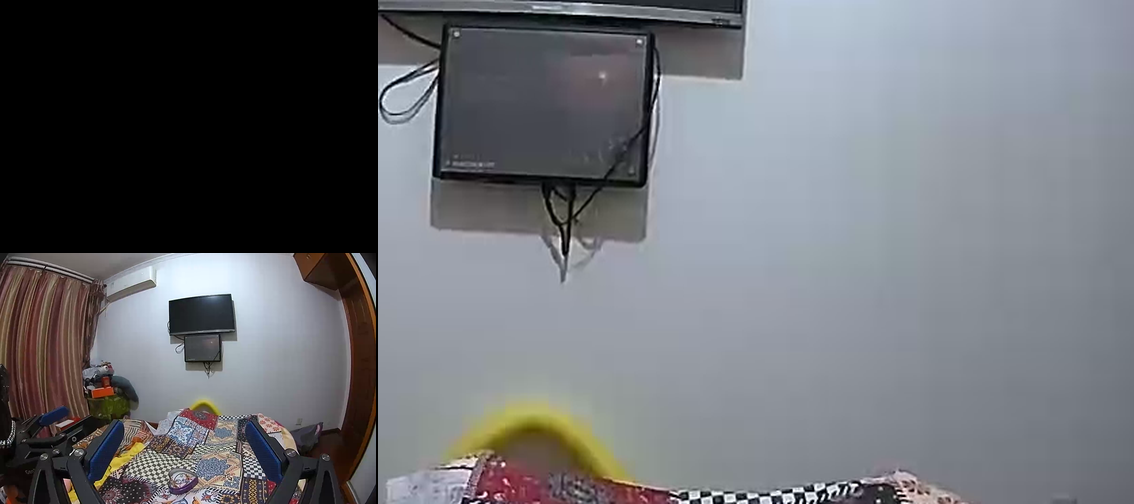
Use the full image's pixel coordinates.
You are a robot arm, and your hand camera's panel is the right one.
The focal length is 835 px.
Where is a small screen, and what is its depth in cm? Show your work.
Location: (545, 105)
Opposite edges: (439, 100), (649, 109)
Span in pixels = sqrt((649 - 439)^2 + (109 - 100)^2) = 210 px
Real span: about 38.7 cm
Depth = focal length * real span / span in pixels = 835 * 38.7 / 210 = 153.9 cm
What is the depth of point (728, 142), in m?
1.597
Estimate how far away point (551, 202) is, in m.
1.571
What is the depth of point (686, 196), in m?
1.600
